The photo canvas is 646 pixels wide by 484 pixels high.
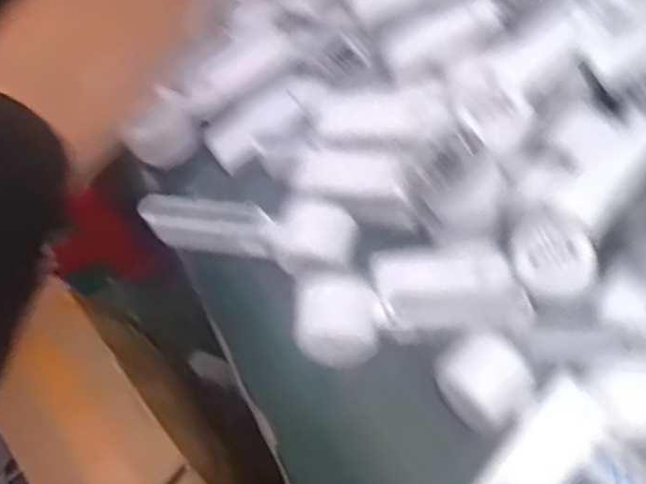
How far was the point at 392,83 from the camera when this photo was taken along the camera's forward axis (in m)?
0.591

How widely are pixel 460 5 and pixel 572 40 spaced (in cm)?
10.1

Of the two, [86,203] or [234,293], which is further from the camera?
[86,203]

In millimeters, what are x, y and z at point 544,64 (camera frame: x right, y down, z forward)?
(178, -142, 566)

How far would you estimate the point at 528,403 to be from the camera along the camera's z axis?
0.458 metres

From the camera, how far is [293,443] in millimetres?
600

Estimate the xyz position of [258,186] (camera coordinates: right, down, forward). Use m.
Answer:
(-0.060, -0.053, 0.690)

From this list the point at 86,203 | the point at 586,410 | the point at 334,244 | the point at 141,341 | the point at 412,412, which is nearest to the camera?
the point at 586,410

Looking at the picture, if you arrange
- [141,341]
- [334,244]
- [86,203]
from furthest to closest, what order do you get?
[86,203] > [141,341] > [334,244]

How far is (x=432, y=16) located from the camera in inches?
24.13

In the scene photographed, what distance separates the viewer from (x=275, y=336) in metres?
0.588

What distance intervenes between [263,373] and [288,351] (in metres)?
0.027

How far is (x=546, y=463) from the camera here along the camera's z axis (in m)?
0.442

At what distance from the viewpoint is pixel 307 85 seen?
0.643m

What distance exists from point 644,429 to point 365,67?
0.362 metres

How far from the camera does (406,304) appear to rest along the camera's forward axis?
20.72 inches

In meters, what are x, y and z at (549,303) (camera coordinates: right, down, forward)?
(0.163, 0.044, 0.514)

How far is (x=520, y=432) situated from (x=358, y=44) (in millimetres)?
354

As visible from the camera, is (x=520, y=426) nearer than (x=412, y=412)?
Yes

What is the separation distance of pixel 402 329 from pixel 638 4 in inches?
12.90

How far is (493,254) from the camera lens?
21.68 inches

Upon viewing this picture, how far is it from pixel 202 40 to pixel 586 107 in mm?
327

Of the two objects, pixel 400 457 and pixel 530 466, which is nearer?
pixel 530 466
